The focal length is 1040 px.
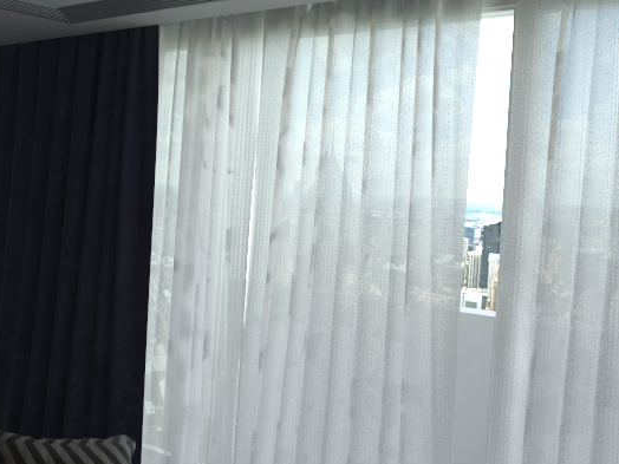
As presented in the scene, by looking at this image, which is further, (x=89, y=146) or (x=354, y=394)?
(x=89, y=146)

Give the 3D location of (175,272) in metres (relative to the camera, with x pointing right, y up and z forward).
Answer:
(-0.63, -0.19, 4.89)

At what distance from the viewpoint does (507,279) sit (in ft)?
12.2

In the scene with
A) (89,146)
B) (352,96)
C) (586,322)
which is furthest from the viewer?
(89,146)

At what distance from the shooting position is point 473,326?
3.99 meters

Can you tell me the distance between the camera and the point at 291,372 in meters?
4.45

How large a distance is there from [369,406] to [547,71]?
4.79ft

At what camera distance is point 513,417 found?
3.71 m

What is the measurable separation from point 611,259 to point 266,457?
1.81m

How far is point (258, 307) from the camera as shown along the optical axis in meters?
4.60

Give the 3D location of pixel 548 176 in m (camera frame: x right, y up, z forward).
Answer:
(0.79, 0.19, 3.56)

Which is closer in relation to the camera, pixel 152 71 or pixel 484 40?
pixel 484 40

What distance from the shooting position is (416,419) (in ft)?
13.2

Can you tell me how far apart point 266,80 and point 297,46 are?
0.25 meters

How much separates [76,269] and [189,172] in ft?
3.12

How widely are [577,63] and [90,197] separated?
2656 millimetres

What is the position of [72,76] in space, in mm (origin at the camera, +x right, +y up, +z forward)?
(-1271, 838, 5484)

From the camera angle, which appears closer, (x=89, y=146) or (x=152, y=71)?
(x=152, y=71)

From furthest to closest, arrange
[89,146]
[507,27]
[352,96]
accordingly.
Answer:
[89,146], [352,96], [507,27]

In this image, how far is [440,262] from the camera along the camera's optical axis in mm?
3964

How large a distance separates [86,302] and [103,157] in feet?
2.46

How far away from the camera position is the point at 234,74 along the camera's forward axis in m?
4.70

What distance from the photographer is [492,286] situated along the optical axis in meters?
3.94
